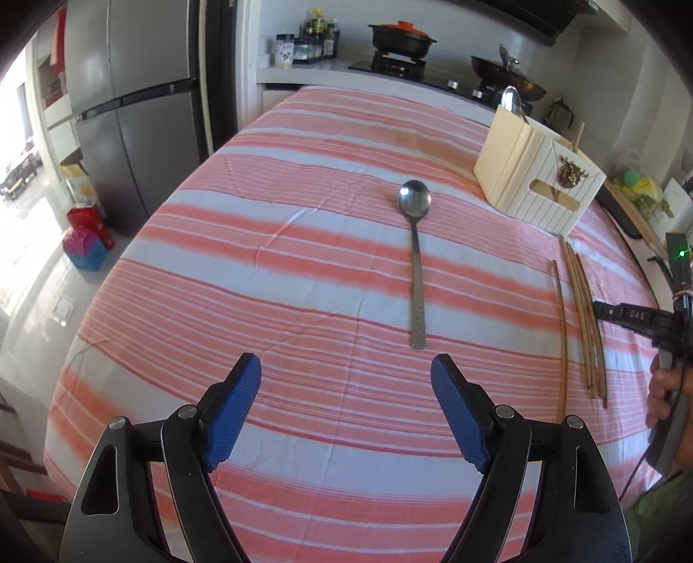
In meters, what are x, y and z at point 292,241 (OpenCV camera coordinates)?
(-0.042, -0.037, 0.216)

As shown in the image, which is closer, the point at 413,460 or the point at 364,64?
the point at 413,460

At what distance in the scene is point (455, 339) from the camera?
0.179 m

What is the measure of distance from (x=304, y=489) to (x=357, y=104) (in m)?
0.636

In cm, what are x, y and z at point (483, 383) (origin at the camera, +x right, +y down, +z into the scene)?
(9.7, 6.8, 16.0)

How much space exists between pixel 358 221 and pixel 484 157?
0.805 ft

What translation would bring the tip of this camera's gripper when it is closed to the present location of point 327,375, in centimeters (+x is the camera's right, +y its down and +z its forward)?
(-0.9, 1.8, 2.3)

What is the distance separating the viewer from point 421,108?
551 mm

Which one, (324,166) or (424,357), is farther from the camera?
(324,166)

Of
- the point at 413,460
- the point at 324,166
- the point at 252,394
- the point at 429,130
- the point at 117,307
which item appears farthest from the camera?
the point at 429,130

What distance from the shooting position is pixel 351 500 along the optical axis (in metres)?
0.109

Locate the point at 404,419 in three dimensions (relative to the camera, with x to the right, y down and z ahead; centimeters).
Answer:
(3.6, 7.8, 14.1)

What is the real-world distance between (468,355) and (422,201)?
0.158 meters

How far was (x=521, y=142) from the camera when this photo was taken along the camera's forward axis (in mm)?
227

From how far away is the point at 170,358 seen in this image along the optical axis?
0.142 metres

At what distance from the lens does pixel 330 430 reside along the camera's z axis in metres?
0.133

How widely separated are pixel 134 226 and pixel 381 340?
1.468 metres

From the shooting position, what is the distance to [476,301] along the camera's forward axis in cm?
20.4

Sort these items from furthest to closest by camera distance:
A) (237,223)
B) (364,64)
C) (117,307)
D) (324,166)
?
1. (364,64)
2. (324,166)
3. (237,223)
4. (117,307)

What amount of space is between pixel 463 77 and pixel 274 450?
1425mm

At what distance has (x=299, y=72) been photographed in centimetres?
55.9

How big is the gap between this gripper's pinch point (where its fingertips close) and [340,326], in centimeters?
4.5

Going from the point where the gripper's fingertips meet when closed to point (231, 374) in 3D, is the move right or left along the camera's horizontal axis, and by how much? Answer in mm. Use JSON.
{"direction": "left", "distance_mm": 43}

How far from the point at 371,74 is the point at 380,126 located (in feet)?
1.130

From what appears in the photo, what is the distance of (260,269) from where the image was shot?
19.5cm

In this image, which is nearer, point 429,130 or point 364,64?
point 429,130

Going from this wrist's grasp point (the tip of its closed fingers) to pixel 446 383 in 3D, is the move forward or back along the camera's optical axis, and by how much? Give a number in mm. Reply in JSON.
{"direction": "back", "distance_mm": 36}
